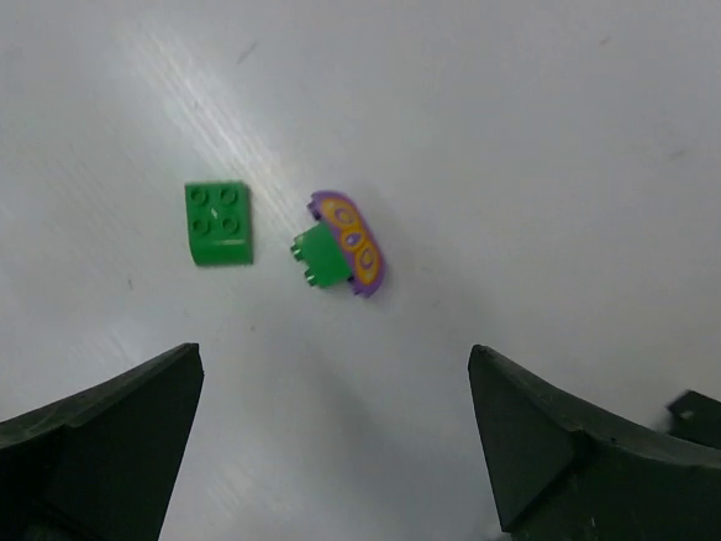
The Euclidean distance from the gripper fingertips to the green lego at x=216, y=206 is 15.1 cm.
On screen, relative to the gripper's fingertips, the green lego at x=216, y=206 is higher.
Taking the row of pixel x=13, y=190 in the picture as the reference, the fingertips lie below it.
